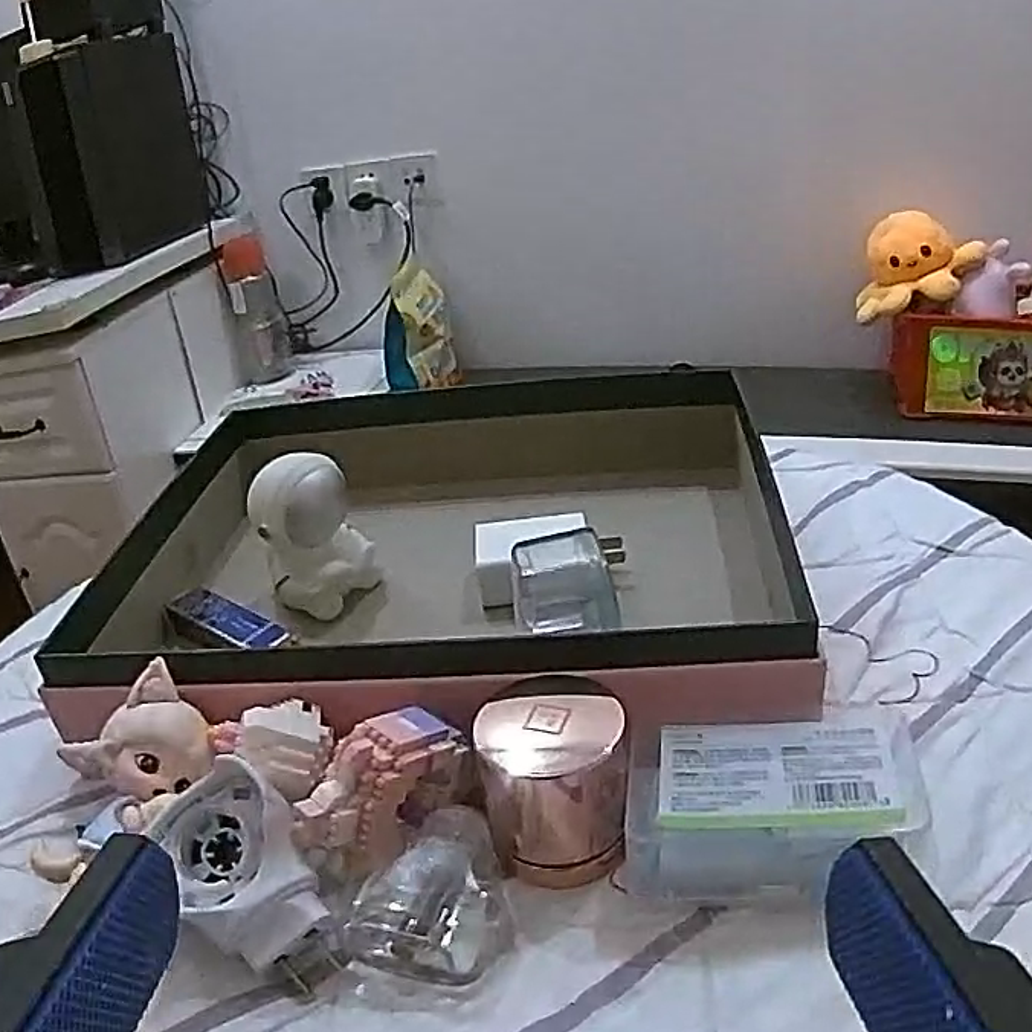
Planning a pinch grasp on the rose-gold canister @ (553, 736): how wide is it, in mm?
42 mm
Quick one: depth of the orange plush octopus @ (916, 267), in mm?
1171 mm
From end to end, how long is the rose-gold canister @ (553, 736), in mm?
66 mm
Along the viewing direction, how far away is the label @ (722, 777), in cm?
26.7 cm
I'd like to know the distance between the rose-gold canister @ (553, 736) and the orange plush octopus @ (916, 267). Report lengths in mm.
1180 mm
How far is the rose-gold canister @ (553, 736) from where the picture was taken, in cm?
27.3 cm
